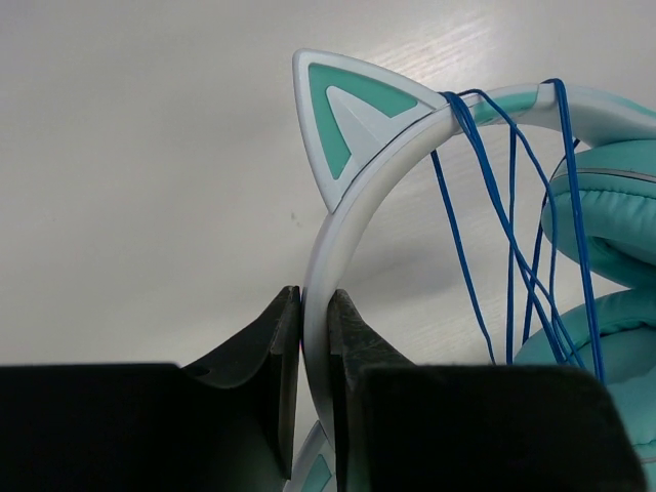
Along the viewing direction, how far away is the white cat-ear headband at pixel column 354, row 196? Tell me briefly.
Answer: Roughly 12.1 cm from the viewpoint.
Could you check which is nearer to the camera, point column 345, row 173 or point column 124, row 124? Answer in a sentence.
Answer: The nearer one is point column 345, row 173.
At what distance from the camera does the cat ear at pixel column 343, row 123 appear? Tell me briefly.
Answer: Roughly 12.1 cm.
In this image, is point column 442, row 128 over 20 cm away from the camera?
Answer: no
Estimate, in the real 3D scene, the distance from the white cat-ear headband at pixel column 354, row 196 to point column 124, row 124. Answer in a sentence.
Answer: That's roughly 27.5 cm.
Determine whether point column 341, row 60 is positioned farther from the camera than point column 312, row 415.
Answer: no
